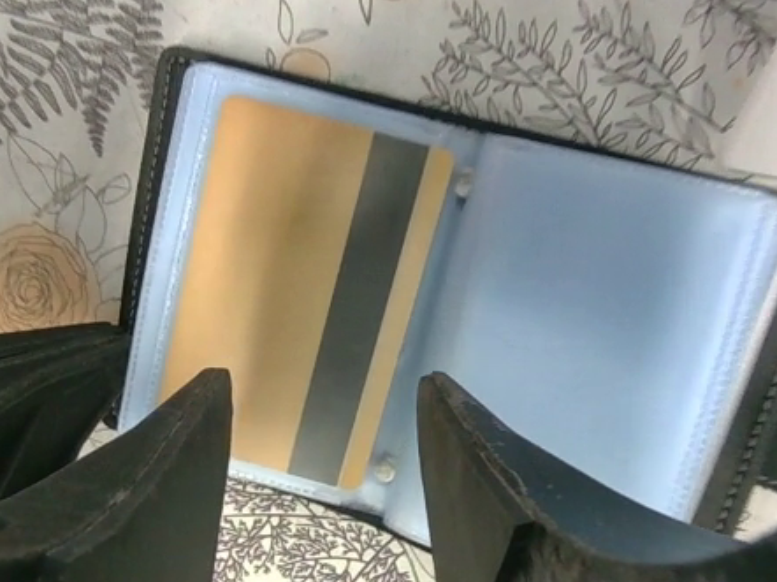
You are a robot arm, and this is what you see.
Can you tell me which way the gripper should slide sideways to line up with the card holder @ x=384, y=243?
A. left
B. right
B
Toward the striped credit card @ x=322, y=192, how far does the card holder @ x=384, y=243 need to go in each camera direction: left/right, up/down, forward/back? Report lengths in m.
0.014m to the left, 0.012m up, 0.000m forward
